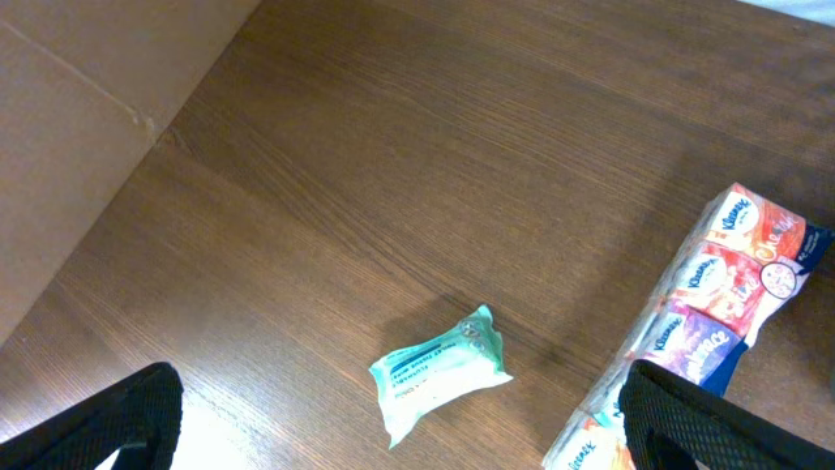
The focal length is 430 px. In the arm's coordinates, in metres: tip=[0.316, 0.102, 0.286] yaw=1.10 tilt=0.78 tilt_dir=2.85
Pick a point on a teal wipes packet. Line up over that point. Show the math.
Teal wipes packet: at (437, 370)
Going straight down, the gripper lands at: (472, 375)
Error right in the image: about -0.028 m
Error up in the image: about 0.004 m
Image right, in the arm's axes = (cos(yaw), sin(yaw)) = (cos(1.10), sin(1.10)) = (0.454, 0.891)
Image up, in the arm's axes = (-sin(yaw), cos(yaw)) = (-0.891, 0.454)
Move = error right * image right + error up * image up = -0.028 * (0.454, 0.891) + 0.004 * (-0.891, 0.454) = (-0.016, -0.023) m
New position = tip + move = (0.316, 0.102) + (-0.016, -0.023) = (0.300, 0.079) m
Length of the move = sqrt((-0.016)^2 + (-0.023)^2) = 0.028 m
Lined up before moving (within 0.02 m)? 0.028 >= 0.02, so no
